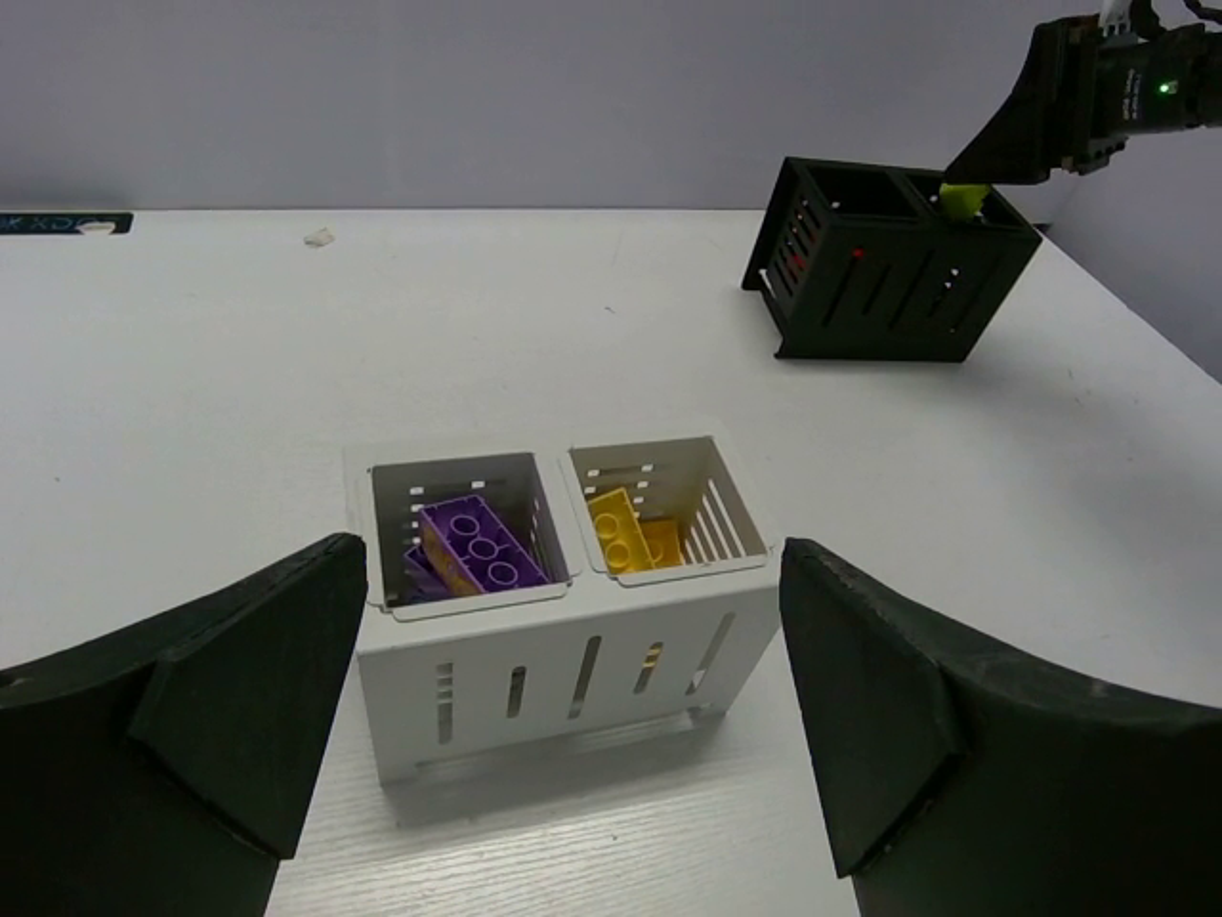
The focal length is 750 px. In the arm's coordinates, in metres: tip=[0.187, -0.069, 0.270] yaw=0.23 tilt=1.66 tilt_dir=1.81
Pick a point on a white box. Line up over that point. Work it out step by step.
White box: at (592, 650)
Where the gripper would land: (486, 910)
Error right in the image ≈ 0.031 m
Error up in the image ≈ 0.076 m
Image right, in the arm's axes = (cos(yaw), sin(yaw)) = (cos(0.23), sin(0.23)) = (0.974, 0.228)
Image up, in the arm's axes = (-sin(yaw), cos(yaw)) = (-0.228, 0.974)
Move = error right * image right + error up * image up = 0.031 * (0.974, 0.228) + 0.076 * (-0.228, 0.974) = (0.013, 0.081) m
New position = tip + move = (0.187, -0.069) + (0.013, 0.081) = (0.200, 0.012) m
Distance to move = sqrt(0.013^2 + 0.081^2) = 0.082 m
Lined up to begin with (within 0.02 m)? 0.082 >= 0.02, so no
